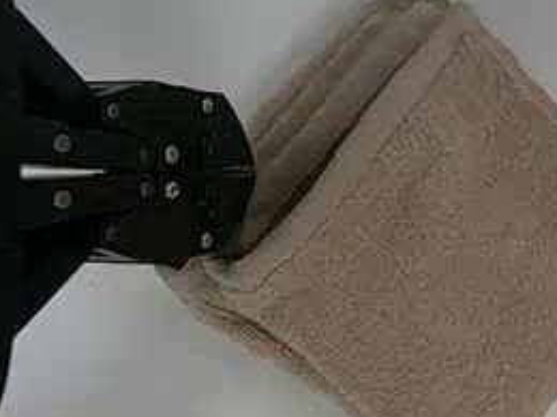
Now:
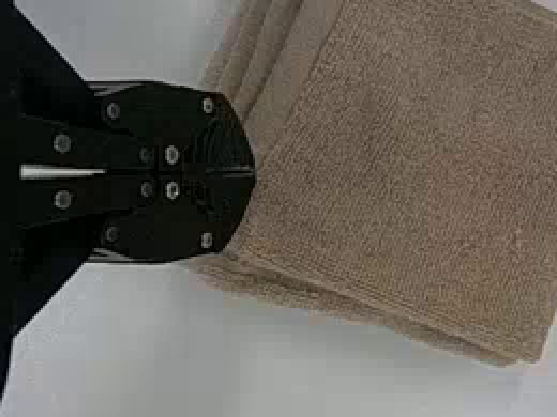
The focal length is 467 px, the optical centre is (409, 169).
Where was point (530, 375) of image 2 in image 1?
out of view
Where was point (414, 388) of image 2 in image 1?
out of view
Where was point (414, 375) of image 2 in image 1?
out of view
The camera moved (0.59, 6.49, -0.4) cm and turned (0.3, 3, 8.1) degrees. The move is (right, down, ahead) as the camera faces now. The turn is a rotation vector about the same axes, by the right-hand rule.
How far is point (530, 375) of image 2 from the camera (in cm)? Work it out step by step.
Match in image 1: out of view, so can't triangulate
Estimated depth: about 27.3 cm
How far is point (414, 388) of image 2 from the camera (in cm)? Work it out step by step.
Match in image 1: out of view, so can't triangulate
Estimated depth: about 25.2 cm
